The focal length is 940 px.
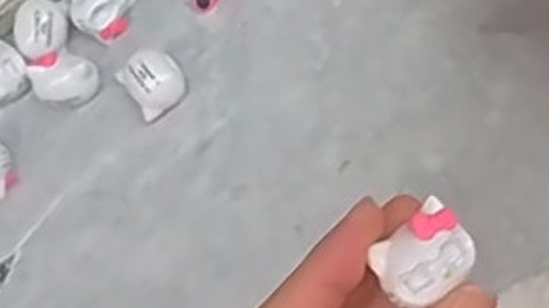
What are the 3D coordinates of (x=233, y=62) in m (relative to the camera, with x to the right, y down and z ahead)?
(-0.017, -0.038, 0.392)

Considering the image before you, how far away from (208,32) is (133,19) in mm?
34

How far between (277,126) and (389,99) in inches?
1.84

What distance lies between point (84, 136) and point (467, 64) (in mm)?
159

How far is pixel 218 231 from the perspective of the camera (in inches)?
14.45

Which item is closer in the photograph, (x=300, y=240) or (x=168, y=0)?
(x=300, y=240)

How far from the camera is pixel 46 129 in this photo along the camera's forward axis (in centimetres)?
39.3

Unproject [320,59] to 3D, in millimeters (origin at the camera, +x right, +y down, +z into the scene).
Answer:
(19, -39, 389)

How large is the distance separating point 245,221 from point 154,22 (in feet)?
0.32

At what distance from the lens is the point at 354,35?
391mm

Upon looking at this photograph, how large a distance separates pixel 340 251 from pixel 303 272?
0.01 m

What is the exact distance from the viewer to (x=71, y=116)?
0.39 meters

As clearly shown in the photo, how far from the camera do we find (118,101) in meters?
0.39

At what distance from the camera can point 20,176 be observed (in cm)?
38.7

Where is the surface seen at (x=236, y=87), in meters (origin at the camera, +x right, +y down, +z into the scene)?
(-0.015, -0.027, 0.388)

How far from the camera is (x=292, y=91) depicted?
386mm

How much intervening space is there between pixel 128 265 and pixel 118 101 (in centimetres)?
7.0

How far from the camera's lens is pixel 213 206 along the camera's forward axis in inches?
14.60

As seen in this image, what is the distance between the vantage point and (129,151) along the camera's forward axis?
1.258 ft

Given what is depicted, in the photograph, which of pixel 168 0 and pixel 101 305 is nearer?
pixel 101 305
